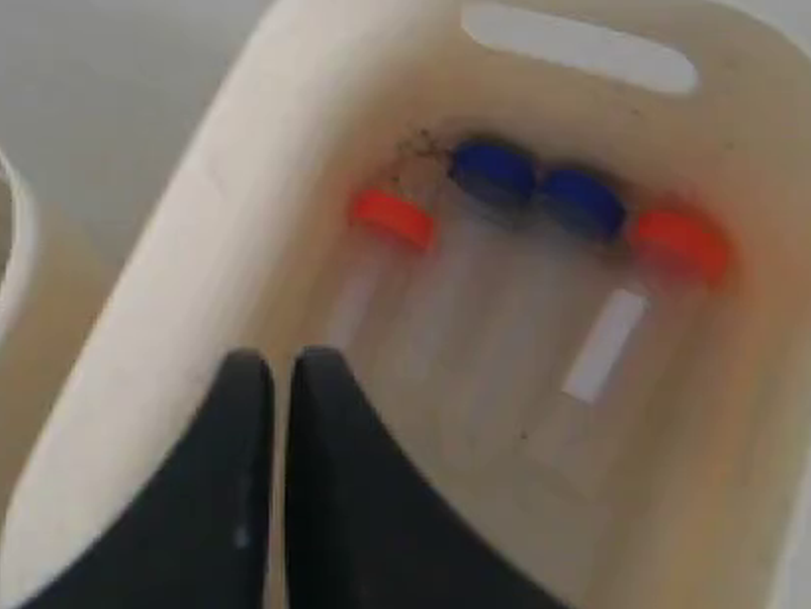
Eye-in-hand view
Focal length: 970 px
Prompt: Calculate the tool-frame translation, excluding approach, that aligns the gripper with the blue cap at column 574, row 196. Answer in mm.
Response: right: 116 millimetres; down: 76 millimetres

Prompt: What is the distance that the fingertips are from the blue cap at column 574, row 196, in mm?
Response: 289 millimetres

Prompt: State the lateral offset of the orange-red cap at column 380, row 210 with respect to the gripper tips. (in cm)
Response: right: 4.2 centimetres

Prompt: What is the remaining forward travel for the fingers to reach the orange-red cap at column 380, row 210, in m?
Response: 0.271 metres

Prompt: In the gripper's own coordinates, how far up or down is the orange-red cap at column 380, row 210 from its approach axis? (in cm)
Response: down: 8.9 centimetres

